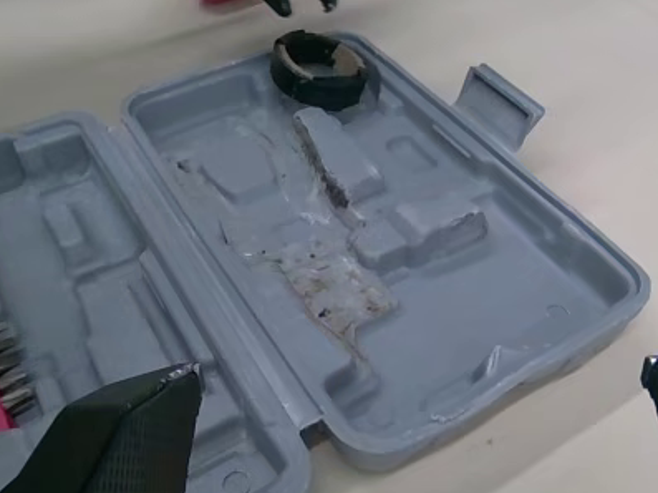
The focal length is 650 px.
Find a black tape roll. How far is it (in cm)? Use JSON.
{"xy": [320, 88], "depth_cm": 28.4}
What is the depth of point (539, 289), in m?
0.24
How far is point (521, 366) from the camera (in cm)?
20.4
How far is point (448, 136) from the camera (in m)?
0.28
